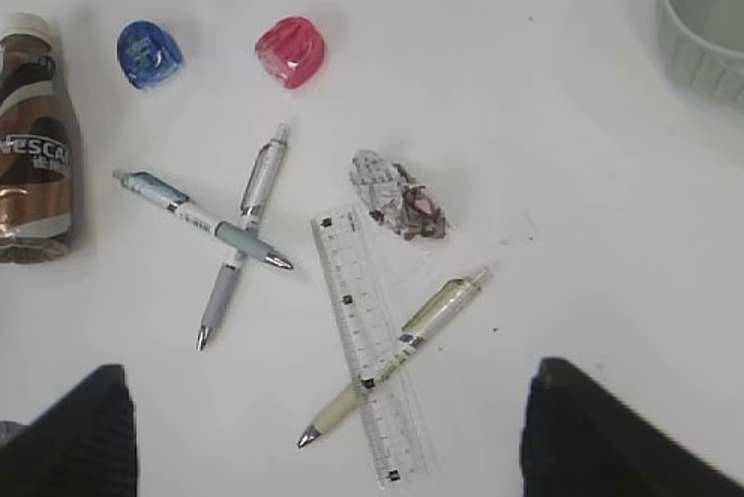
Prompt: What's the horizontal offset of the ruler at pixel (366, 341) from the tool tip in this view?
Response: 29 millimetres to the right

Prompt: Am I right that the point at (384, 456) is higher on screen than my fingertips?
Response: no

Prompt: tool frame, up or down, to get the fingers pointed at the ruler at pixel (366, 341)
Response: down

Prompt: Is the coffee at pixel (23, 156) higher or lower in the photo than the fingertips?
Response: higher

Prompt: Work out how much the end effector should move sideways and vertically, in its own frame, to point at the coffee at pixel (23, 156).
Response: 181 millimetres to the left, then 77 millimetres down

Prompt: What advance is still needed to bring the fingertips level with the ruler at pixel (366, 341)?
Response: 262 millimetres

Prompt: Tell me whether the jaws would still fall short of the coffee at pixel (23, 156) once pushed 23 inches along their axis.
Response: no

